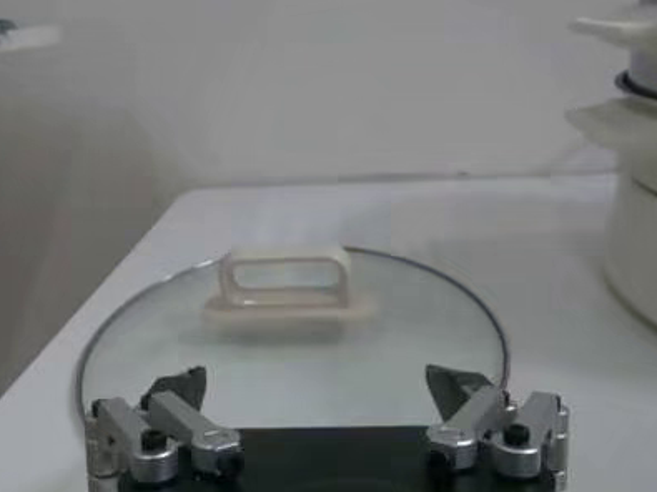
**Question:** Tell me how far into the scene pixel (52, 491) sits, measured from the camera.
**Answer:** 26.2 cm

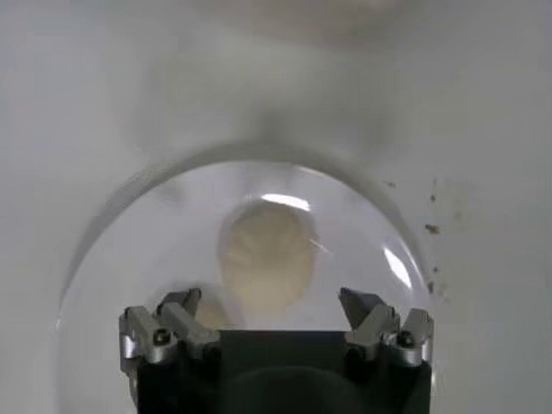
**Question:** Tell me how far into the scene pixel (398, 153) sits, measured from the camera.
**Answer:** 34.1 cm

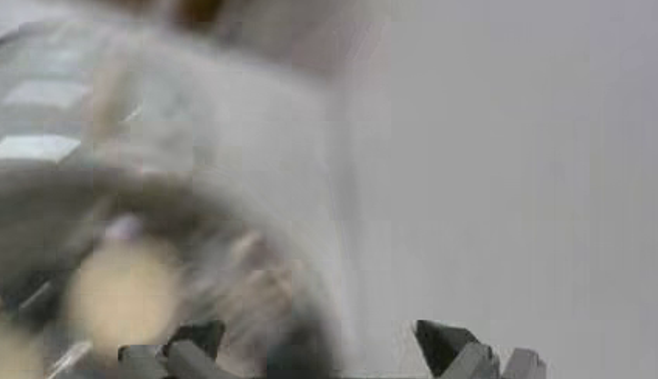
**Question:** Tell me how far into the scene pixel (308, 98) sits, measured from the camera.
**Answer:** 80.3 cm

